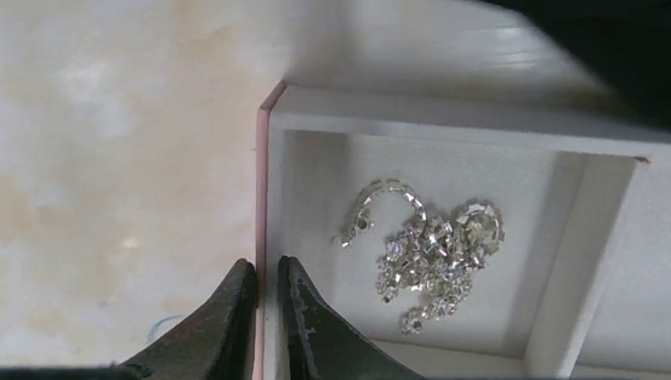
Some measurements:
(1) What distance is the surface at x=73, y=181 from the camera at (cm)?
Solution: ~16.7 centimetres
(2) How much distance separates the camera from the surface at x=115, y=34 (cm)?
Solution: ~14.6 centimetres
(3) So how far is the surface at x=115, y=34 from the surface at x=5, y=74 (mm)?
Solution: ~41 millimetres
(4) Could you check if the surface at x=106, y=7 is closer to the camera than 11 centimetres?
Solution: No
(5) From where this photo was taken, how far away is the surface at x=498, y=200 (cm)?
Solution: ~15.9 centimetres
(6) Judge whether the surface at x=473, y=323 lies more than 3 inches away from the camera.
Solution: Yes
